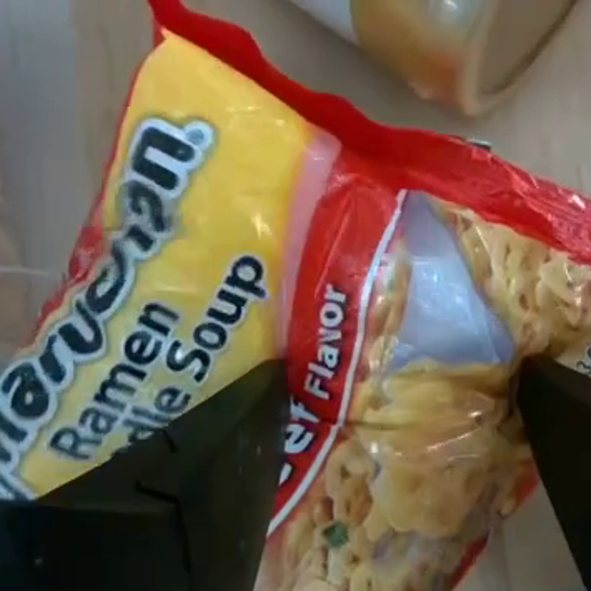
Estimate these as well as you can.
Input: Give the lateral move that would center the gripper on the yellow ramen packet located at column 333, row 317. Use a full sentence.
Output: The horizontal offset in the image from the tool tip to the yellow ramen packet located at column 333, row 317 is 1.6 centimetres left.
